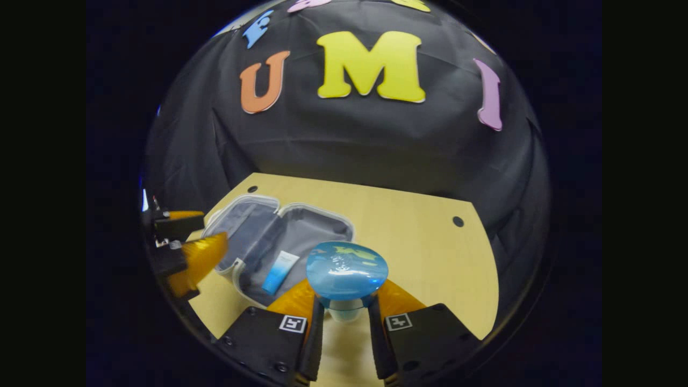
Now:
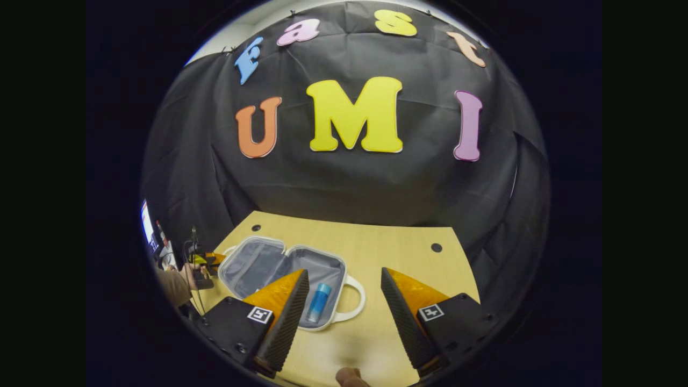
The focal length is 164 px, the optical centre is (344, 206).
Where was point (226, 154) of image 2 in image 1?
[227, 114]
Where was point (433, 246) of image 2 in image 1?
[454, 219]
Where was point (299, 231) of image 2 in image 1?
[300, 190]
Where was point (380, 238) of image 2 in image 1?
[395, 202]
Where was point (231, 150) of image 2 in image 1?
[232, 109]
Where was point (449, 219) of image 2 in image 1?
[468, 193]
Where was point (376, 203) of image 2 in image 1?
[392, 161]
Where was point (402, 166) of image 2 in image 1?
[424, 119]
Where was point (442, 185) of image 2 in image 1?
[467, 150]
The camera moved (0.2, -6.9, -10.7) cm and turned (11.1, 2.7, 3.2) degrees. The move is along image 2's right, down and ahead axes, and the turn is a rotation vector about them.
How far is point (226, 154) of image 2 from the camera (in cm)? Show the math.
In image 1: (227, 114)
Lens distortion: too large to triangulate
Depth by eye ≈ 66.7 cm
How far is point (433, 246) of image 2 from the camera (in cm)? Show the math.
In image 1: (454, 219)
Lens distortion: too large to triangulate
Depth by eye ≈ 58.1 cm
